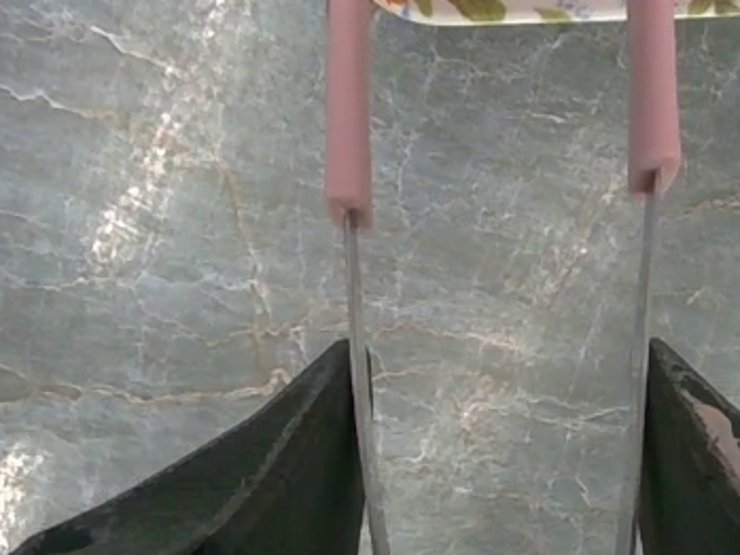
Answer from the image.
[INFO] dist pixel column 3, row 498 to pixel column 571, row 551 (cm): 17.1
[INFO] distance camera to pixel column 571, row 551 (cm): 29.2
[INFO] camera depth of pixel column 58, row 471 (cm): 28.1
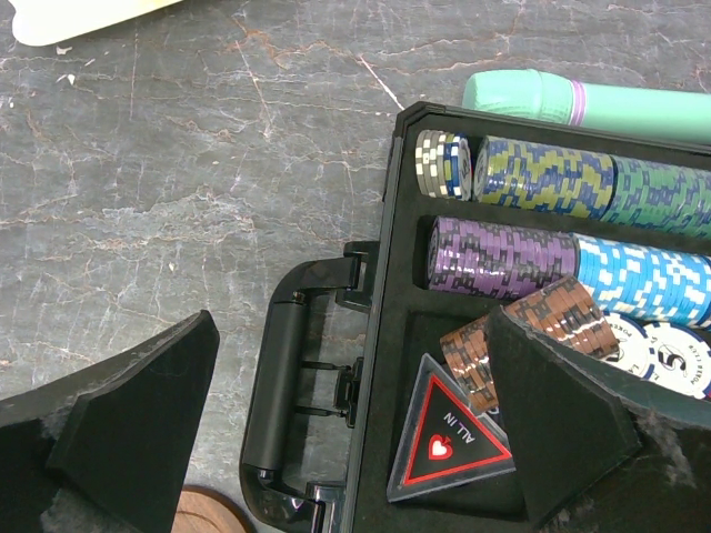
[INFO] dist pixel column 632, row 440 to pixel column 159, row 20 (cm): 38.8
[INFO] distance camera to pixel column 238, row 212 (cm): 30.8
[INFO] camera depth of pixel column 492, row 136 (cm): 25.8
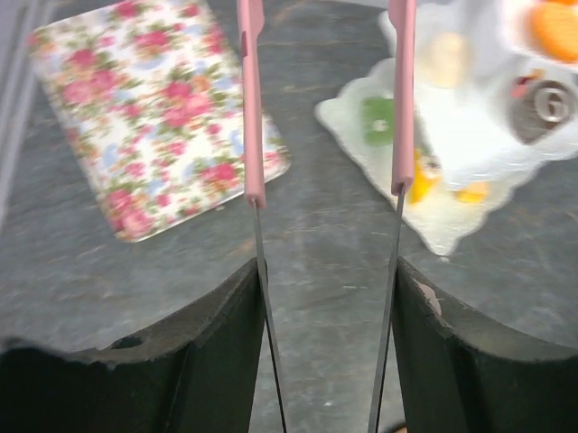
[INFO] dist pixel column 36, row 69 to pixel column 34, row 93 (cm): 3.3
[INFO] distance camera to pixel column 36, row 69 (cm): 50.8
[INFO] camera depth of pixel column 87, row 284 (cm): 44.9
